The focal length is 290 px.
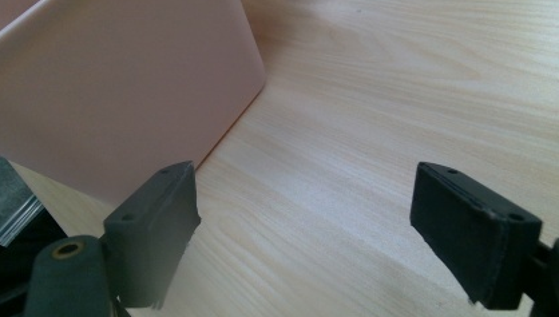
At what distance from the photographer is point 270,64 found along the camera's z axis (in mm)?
240

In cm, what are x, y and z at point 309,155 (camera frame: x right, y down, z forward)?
(2.0, -0.2, 19.0)

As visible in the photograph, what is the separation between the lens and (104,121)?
0.471 feet

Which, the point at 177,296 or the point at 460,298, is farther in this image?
the point at 177,296

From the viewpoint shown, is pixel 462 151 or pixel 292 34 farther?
pixel 292 34

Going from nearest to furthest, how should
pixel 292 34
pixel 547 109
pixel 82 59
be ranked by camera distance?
pixel 82 59 < pixel 547 109 < pixel 292 34

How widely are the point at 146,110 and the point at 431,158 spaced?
0.163 metres

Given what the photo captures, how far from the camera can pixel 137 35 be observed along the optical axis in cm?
13.7

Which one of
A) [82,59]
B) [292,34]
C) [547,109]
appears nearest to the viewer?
[82,59]

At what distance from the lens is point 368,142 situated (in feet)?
0.601

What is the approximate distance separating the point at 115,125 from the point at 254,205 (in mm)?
90

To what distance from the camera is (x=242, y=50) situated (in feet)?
0.633

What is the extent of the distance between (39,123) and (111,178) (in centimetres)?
4.7

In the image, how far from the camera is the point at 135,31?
0.447 ft

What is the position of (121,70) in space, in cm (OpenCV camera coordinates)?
(-7.6, -4.3, 13.9)

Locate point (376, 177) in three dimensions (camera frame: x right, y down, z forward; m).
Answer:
(0.057, 0.011, 0.171)

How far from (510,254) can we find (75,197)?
0.883ft

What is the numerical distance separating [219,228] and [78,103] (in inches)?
4.00

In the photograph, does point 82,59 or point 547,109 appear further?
point 547,109

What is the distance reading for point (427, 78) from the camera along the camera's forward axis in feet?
0.636

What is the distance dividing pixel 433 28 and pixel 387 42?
3.4 cm

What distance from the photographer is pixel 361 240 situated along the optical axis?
0.514 ft

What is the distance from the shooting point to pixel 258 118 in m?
0.216
